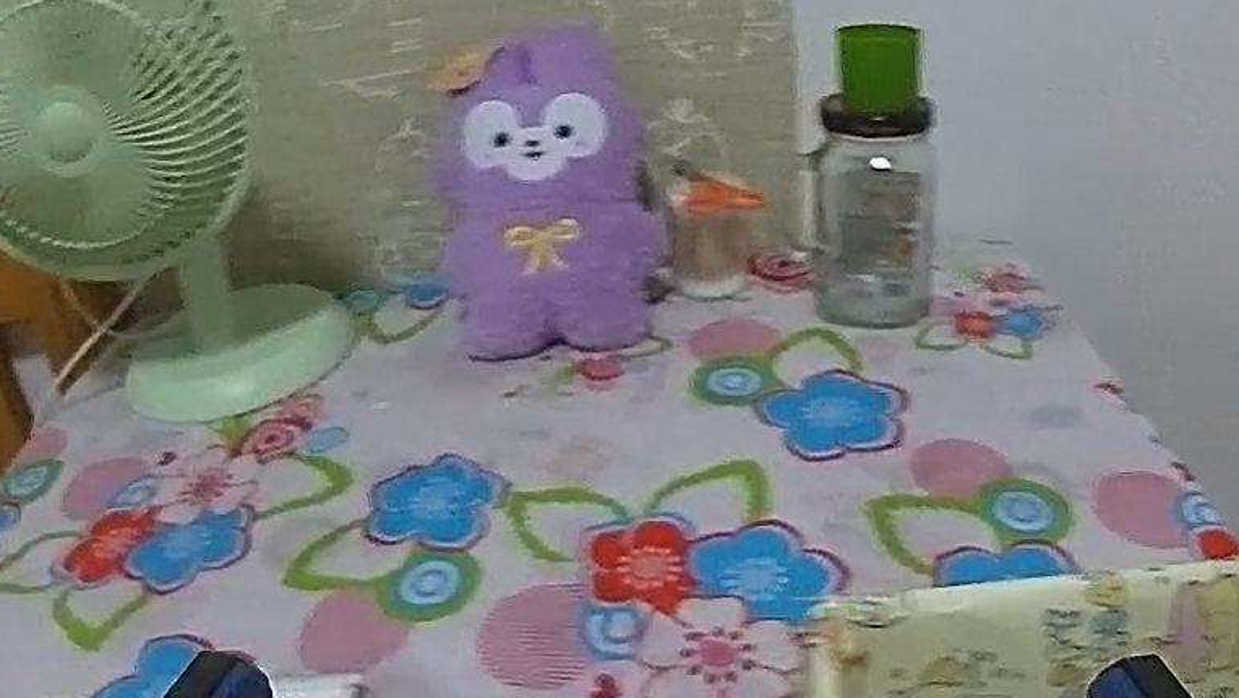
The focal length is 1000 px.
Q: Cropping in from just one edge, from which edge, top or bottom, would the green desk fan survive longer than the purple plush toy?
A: bottom
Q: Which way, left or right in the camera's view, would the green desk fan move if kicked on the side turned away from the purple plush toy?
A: right
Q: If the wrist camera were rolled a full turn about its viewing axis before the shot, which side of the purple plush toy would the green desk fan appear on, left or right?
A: left
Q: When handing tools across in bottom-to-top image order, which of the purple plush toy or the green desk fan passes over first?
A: the purple plush toy
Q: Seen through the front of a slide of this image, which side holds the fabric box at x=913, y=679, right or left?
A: right
